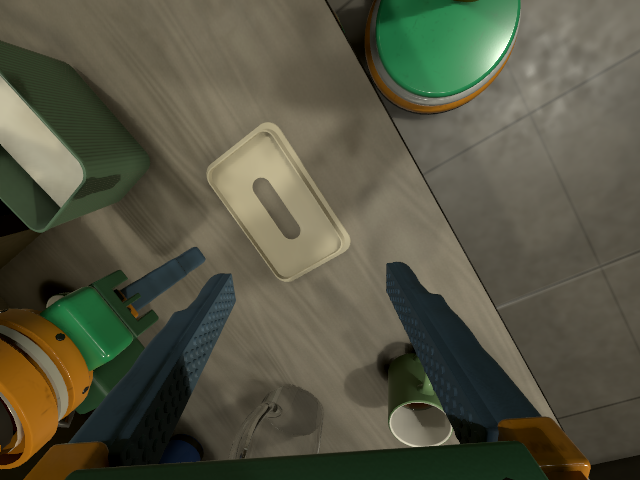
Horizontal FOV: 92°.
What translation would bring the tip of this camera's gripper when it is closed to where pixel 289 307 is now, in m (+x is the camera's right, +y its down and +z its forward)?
(-0.043, 0.084, 0.323)

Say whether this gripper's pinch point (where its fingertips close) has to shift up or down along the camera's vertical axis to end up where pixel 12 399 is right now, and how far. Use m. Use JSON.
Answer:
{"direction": "down", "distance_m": 0.042}

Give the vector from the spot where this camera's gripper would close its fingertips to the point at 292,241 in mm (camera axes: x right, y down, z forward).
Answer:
(-34, -20, 279)

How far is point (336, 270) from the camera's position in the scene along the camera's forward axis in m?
0.46

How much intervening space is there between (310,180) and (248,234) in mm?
120

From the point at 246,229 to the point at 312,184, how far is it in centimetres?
11.8

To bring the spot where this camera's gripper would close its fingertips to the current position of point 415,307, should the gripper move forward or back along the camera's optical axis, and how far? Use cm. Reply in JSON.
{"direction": "back", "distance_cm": 4.7}

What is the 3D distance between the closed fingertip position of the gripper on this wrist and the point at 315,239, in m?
0.27

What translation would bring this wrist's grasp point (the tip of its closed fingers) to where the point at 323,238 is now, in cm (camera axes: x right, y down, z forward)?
(1.0, -2.5, 26.9)

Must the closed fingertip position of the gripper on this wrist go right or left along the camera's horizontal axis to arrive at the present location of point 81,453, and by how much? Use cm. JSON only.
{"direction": "left", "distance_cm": 4.5}

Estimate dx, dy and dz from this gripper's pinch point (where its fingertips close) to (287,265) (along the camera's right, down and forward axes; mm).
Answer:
(-43, 15, 293)

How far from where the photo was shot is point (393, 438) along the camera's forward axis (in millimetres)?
536

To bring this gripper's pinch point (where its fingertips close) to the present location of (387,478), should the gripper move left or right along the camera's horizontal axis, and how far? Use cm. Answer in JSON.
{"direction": "right", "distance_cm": 1.6}

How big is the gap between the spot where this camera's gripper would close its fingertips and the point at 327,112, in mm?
287

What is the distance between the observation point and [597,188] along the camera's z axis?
1.02m

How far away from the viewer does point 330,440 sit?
564mm

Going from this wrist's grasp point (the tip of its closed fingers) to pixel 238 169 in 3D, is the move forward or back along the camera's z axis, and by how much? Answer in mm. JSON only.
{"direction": "forward", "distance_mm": 260}

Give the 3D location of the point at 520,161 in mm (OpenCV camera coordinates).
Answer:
(670, -262, 1040)

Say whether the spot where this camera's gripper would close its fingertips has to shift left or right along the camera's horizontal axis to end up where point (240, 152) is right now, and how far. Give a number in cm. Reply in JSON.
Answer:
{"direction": "left", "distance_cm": 10.2}

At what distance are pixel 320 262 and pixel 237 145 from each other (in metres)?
0.20
